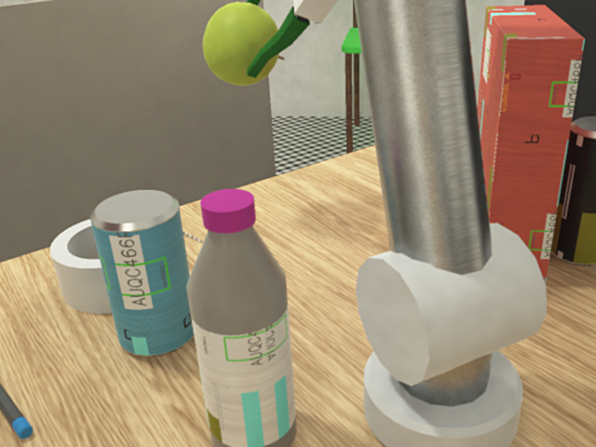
Q1. From this vantage point, how far off is the bottle at (241, 328)? Tell me briefly.
A1. Its depth is about 34.9 cm.

Q2. From this vantage point, how far off is the spot at pixel (392, 428)? Tell me briefly.
A2. Its depth is about 39.0 cm.

Q3. From this vantage point, how far off is the box at (527, 118)? Tell me briefly.
A3. Its depth is about 49.1 cm.

